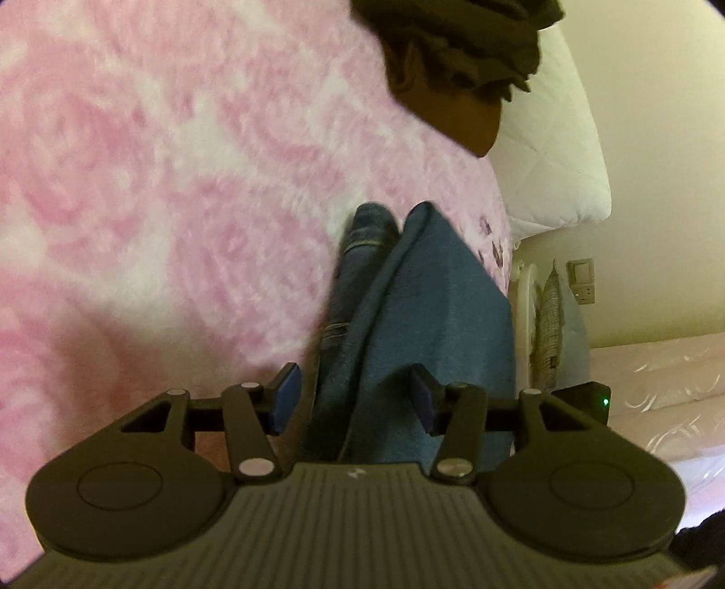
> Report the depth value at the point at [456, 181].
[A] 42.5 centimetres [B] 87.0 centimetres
A
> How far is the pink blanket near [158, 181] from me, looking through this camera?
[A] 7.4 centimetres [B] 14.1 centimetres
B
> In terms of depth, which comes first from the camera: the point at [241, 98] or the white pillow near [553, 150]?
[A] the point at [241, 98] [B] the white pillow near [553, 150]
A
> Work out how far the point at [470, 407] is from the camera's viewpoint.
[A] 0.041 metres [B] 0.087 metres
B
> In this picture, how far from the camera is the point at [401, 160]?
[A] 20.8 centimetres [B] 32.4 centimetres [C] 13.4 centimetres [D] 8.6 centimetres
B
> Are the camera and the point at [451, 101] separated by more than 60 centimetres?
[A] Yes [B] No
B
